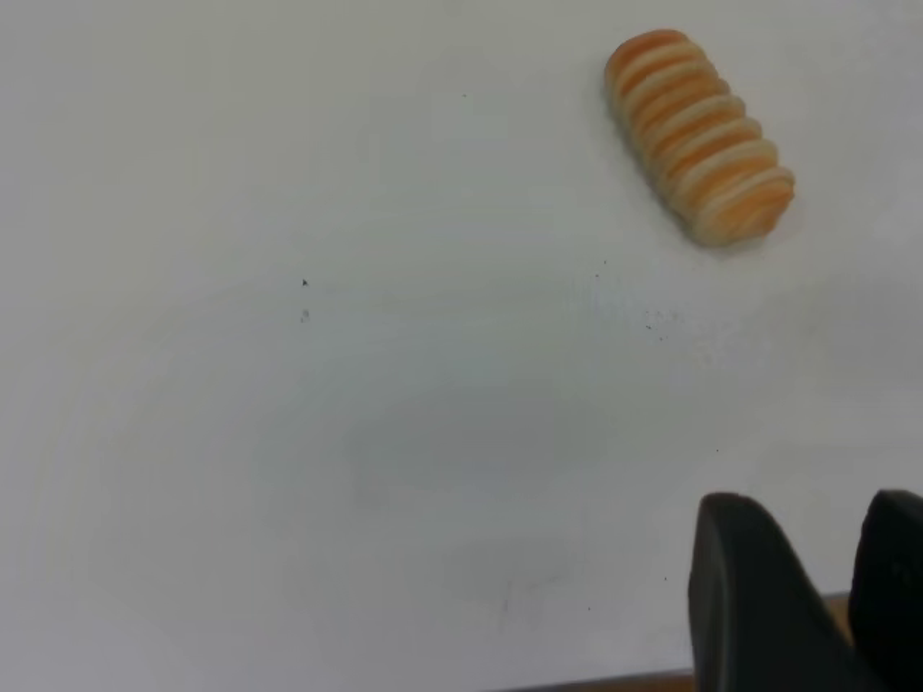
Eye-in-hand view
Q: Work out how long the soft bread is.
(a) 14.3 cm
(b) 30.8 cm
A: (a)
